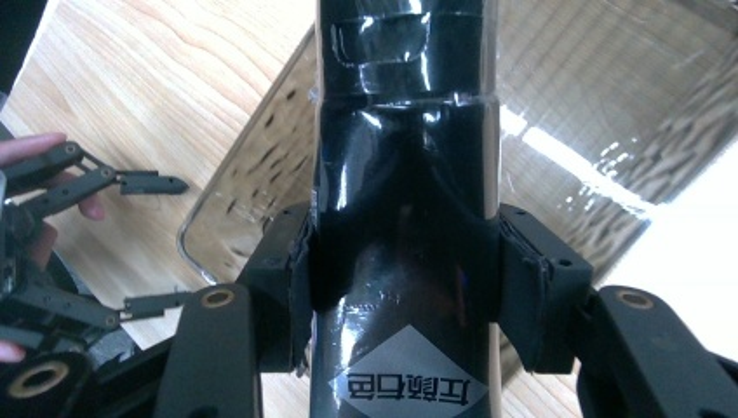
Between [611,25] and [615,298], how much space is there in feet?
0.641

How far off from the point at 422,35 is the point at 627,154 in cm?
18.1

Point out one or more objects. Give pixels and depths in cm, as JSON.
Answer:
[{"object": "black glossy pack", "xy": [404, 157], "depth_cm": 7.4}]

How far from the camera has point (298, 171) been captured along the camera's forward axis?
0.814 ft

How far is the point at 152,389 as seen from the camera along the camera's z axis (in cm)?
6.1

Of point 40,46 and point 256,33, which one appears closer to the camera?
point 256,33

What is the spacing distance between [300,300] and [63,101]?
0.345m

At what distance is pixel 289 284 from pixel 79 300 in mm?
212

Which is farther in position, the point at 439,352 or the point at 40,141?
the point at 40,141

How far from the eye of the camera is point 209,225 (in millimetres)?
201

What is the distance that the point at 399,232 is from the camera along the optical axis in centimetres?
7.6

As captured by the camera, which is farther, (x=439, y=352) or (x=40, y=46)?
(x=40, y=46)

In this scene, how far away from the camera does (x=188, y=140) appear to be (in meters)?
0.274

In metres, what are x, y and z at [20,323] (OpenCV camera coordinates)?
(-0.186, 0.061, 0.201)

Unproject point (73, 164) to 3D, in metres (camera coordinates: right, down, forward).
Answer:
(-0.178, -0.027, 0.226)

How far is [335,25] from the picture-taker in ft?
0.242

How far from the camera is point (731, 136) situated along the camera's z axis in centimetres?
18.7

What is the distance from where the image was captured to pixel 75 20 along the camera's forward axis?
298 mm
